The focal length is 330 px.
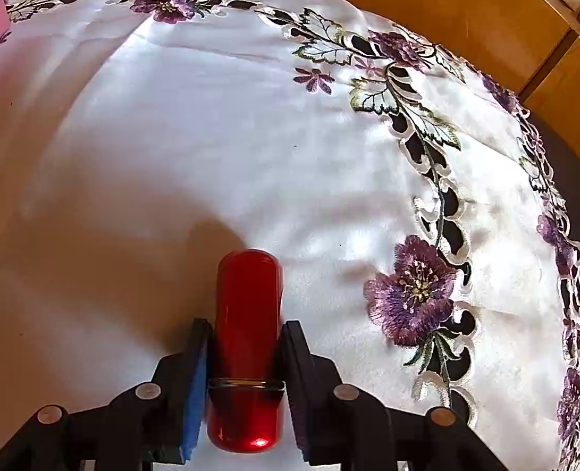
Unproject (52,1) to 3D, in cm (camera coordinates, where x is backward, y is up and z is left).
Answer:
(-18.5, 22.6, 21.1)

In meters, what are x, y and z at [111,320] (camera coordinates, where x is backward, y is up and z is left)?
(-0.109, -0.033, 0.068)

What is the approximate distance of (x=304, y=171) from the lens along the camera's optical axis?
168 millimetres

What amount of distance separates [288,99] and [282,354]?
15.0 cm

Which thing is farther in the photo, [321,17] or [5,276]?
[321,17]

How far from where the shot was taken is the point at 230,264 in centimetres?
11.8

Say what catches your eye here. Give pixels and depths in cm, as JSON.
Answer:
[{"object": "white tablecloth", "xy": [199, 110], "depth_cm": 16.7}]

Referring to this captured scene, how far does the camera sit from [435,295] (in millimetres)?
158

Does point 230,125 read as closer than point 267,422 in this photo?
No

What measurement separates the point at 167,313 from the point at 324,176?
0.105m

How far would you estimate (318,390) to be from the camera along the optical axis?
0.272ft

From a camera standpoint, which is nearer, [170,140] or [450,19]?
[170,140]

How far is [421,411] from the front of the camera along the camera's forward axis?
0.129 m

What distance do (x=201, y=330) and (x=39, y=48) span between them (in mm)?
231

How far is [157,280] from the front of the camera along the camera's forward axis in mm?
122

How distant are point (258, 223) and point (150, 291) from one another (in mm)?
56

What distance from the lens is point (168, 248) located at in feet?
0.424

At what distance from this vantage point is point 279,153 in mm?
169
